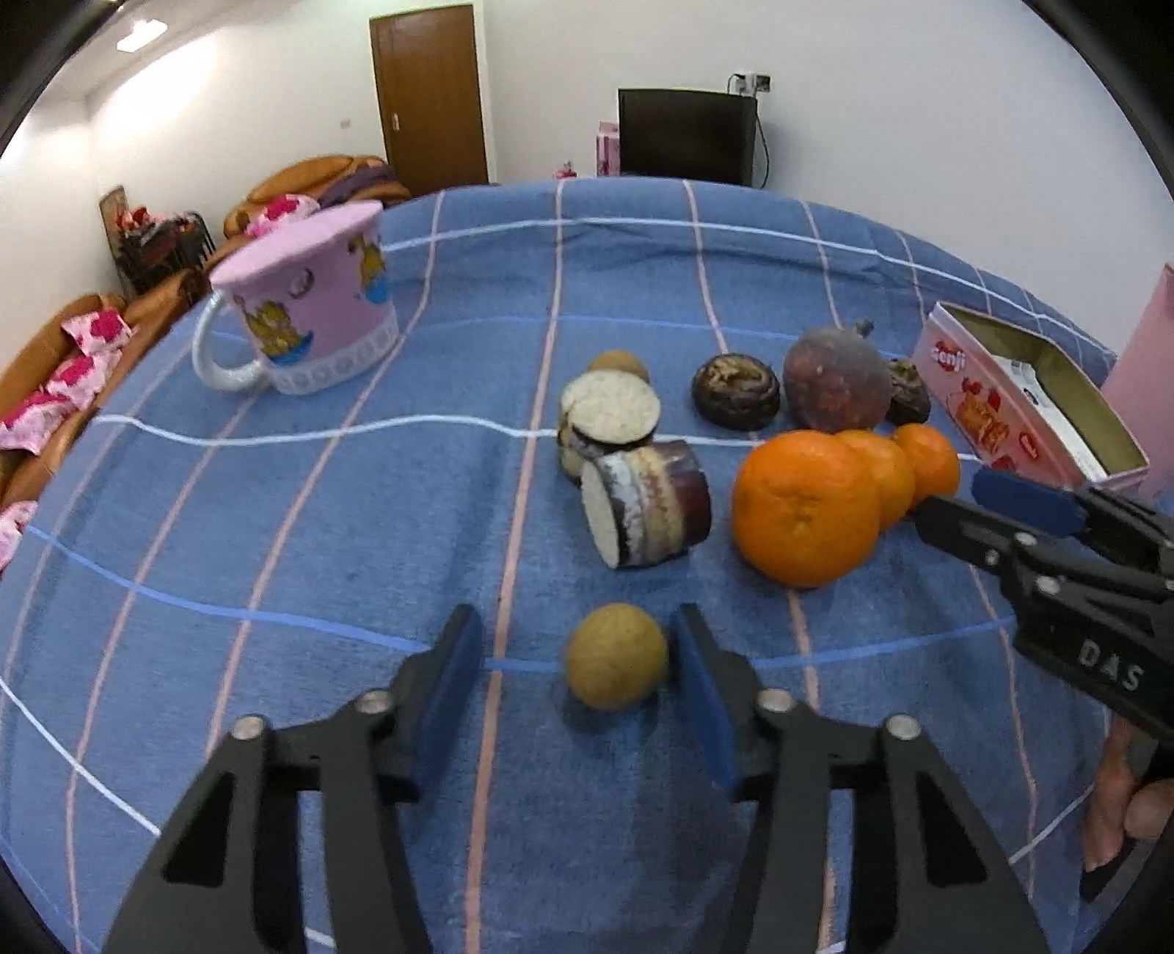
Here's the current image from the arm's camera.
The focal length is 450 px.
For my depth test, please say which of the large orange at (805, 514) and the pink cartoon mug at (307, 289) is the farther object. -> The more distant is the pink cartoon mug.
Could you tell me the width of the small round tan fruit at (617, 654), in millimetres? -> About 25 millimetres across.
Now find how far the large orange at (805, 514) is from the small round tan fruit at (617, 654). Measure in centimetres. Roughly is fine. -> That's roughly 6 centimetres.
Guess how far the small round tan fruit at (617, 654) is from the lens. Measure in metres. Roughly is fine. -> Roughly 0.10 metres from the viewpoint.
